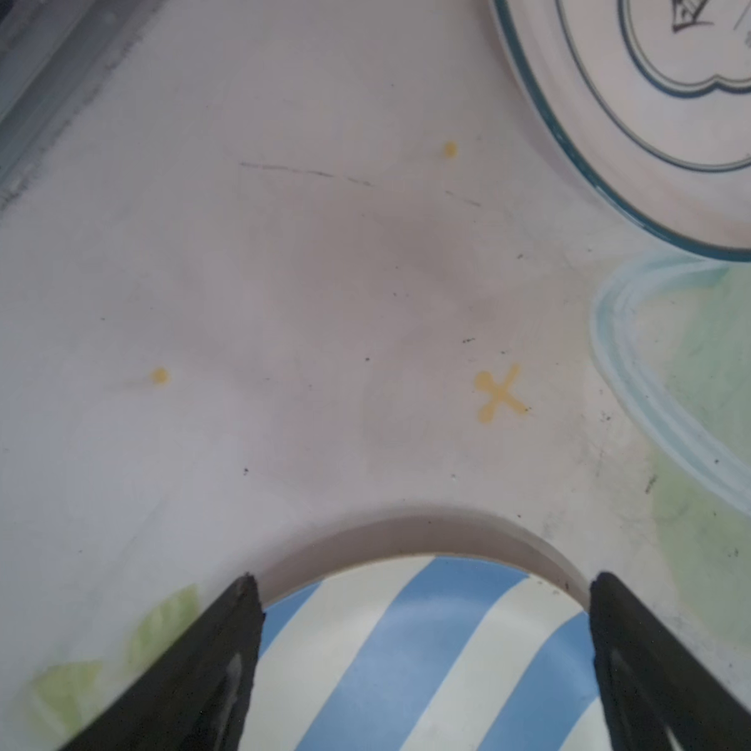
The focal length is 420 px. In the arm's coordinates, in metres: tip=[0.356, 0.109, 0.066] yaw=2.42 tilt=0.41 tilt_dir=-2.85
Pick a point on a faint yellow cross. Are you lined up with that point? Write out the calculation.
Faint yellow cross: pixel (499, 389)
Spot straight below the gripper: (395, 493)
Gap right in the image ≈ 0.040 m
Gap up in the image ≈ 0.034 m
Image right, in the arm's axes = (cos(yaw), sin(yaw)) = (cos(2.42), sin(2.42)) = (-0.751, 0.661)
Image up, in the arm's axes = (-sin(yaw), cos(yaw)) = (-0.661, -0.751)
Move = gap right * image right + gap up * image up = 0.040 * (-0.751, 0.661) + 0.034 * (-0.661, -0.751) = (-0.053, 0.001) m
New position = tip + move = (0.356, 0.109) + (-0.053, 0.001) = (0.303, 0.110) m
Length of the move = sqrt((-0.053)^2 + 0.001^2) = 0.053 m
Lined up (within 0.02 m)? 0.053 >= 0.02, so no
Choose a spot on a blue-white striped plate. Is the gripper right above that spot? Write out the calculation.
Blue-white striped plate: pixel (420, 653)
Spot straight below the gripper: (395, 493)
Gap right in the image ≈ 0.008 m
Gap up in the image ≈ -0.059 m
Image right, in the arm's axes = (cos(yaw), sin(yaw)) = (cos(2.42), sin(2.42)) = (-0.751, 0.661)
Image up, in the arm's axes = (-sin(yaw), cos(yaw)) = (-0.661, -0.751)
Move = gap right * image right + gap up * image up = 0.008 * (-0.751, 0.661) + (-0.059) * (-0.661, -0.751) = (0.033, 0.050) m
New position = tip + move = (0.356, 0.109) + (0.033, 0.050) = (0.389, 0.159) m
Length of the move = sqrt(0.033^2 + 0.050^2) = 0.060 m
Lined up (within 0.02 m)? 0.060 >= 0.02, so no
